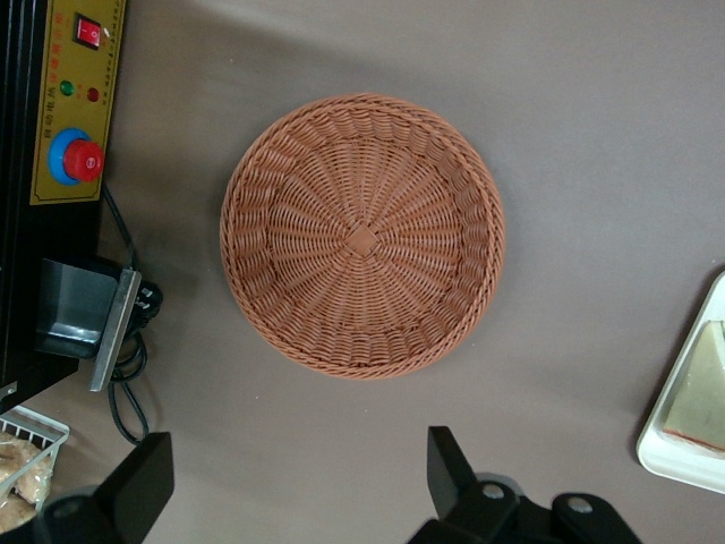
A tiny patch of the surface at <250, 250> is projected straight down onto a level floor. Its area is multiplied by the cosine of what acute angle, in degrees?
Approximately 55 deg
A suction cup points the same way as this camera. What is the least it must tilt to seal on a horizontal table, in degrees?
Approximately 14 deg
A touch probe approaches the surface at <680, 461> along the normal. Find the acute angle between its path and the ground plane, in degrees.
Approximately 88 deg
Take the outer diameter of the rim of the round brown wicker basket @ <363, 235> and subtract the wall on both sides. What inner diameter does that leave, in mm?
Approximately 276 mm
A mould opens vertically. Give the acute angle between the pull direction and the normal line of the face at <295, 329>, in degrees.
Approximately 53 deg
